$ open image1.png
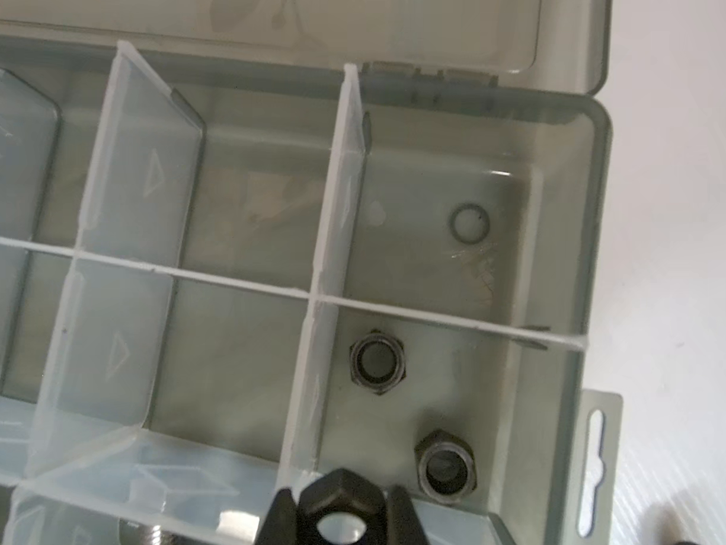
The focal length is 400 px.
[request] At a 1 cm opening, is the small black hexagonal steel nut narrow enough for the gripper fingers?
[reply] no
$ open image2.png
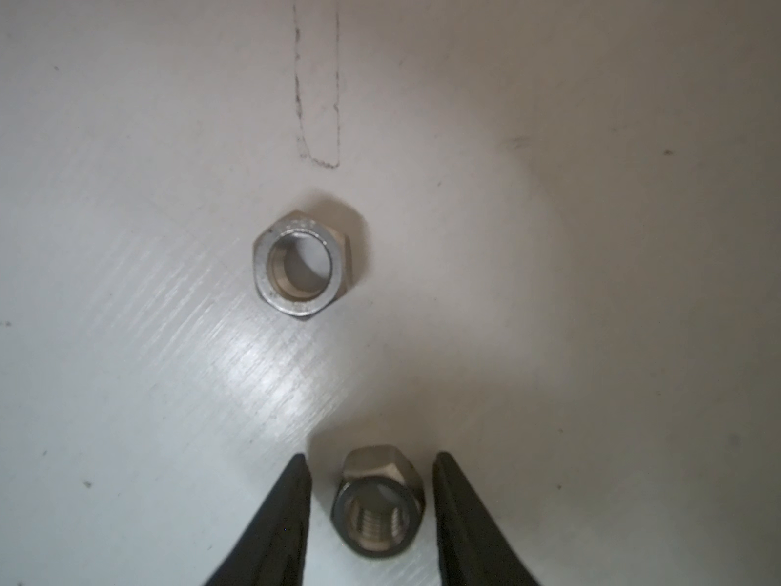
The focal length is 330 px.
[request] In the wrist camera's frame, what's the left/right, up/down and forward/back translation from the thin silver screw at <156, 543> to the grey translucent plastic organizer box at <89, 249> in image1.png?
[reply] left 0.9 cm, up 9.8 cm, back 2.5 cm
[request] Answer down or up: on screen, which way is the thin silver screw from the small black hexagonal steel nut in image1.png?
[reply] down
